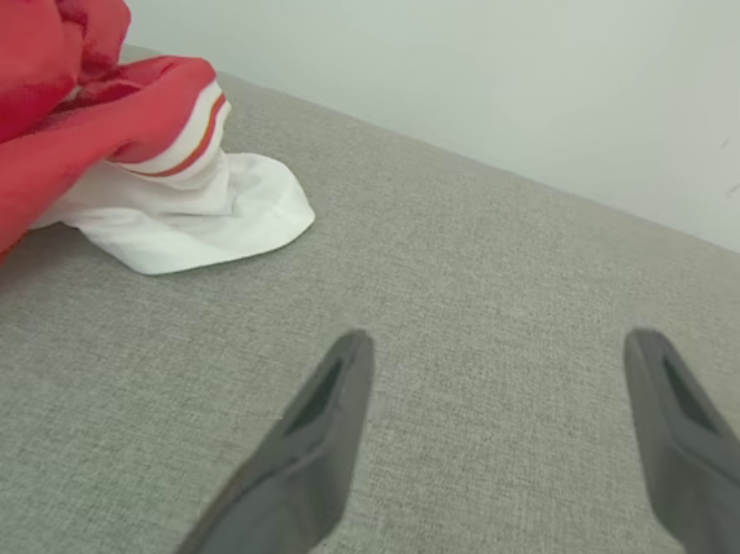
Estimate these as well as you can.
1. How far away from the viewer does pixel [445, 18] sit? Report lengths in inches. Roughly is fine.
22 inches.
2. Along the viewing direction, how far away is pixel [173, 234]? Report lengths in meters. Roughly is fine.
0.26 meters.
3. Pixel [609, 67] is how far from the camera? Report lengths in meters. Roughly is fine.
0.54 meters.
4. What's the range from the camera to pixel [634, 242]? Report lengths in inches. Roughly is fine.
15 inches.
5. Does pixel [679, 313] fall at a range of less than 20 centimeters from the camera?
No.
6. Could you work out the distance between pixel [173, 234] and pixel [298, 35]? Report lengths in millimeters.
393 millimeters.
